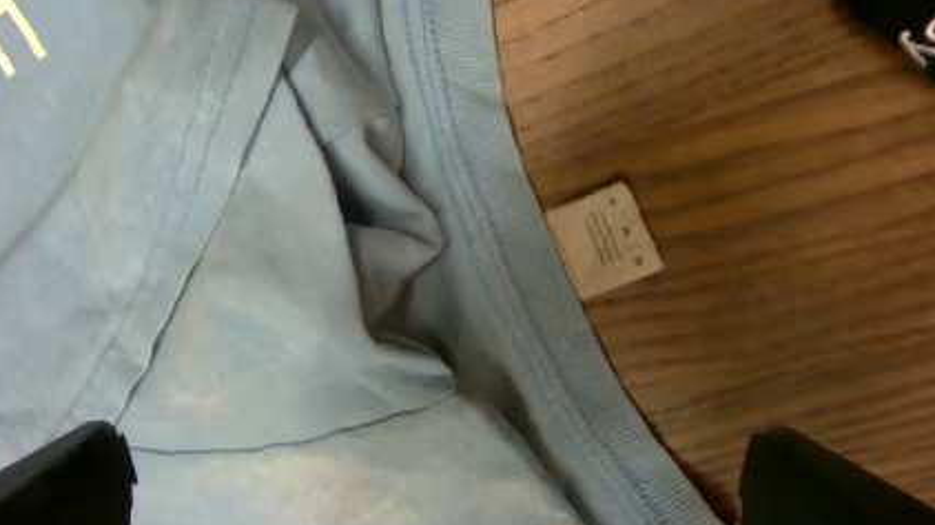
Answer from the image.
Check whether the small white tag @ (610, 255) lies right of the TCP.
yep
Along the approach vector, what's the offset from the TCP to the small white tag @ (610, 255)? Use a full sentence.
The forward distance from the fingertips along the gripper's pointing direction to the small white tag @ (610, 255) is 10.1 cm.
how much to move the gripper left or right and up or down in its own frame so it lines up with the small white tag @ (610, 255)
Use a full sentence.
The in-plane displacement from the gripper axis to the small white tag @ (610, 255) amounts to 4.7 cm to the right and 2.4 cm down.
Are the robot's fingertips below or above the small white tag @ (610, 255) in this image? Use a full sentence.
The robot's fingertips appear below the small white tag @ (610, 255) in the image.
